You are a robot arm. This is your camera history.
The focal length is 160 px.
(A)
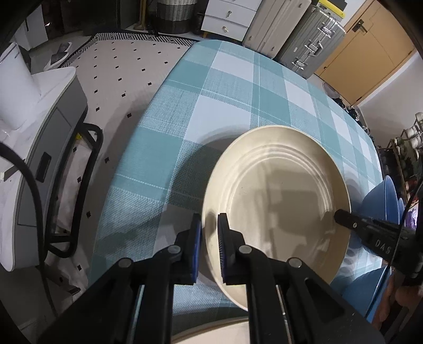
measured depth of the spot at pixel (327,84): 1365 mm.
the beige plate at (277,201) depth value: 167 mm.
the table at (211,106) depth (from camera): 198 mm.
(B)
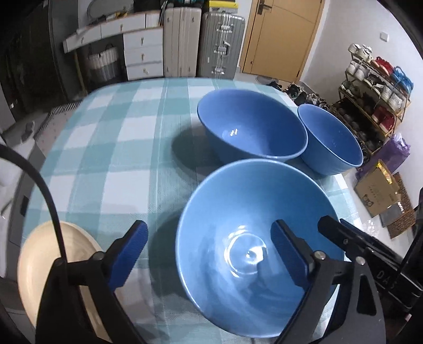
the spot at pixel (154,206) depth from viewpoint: 212 mm.
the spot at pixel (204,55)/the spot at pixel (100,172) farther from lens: The spot at pixel (204,55).
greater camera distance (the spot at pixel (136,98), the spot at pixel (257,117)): The spot at pixel (136,98).
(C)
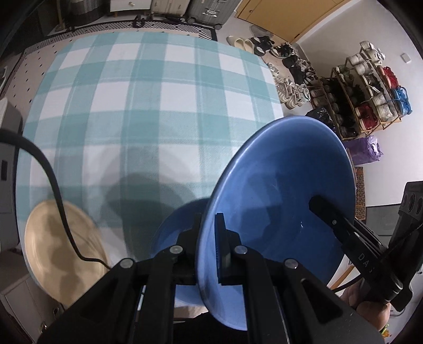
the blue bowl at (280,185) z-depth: 169 mm.
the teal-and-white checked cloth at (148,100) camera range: 288 mm.
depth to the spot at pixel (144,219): 260 mm.
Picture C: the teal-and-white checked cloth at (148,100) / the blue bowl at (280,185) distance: 286 mm.
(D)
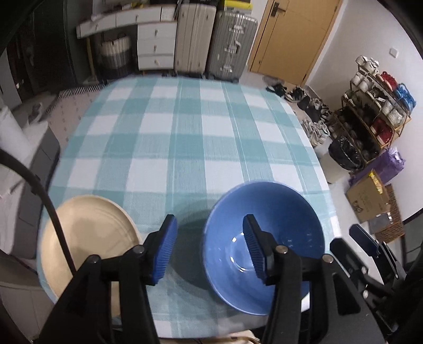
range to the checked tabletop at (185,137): 354 mm.
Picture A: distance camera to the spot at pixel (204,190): 162 mm.
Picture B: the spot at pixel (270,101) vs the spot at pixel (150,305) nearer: The spot at pixel (150,305).
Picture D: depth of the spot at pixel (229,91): 495 mm.
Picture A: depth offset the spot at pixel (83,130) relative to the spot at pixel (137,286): 345 mm.
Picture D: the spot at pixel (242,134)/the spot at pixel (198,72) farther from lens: The spot at pixel (198,72).
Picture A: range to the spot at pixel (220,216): 116 mm.
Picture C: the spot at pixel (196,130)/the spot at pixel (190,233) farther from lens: The spot at pixel (196,130).
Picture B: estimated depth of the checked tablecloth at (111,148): 260 mm.
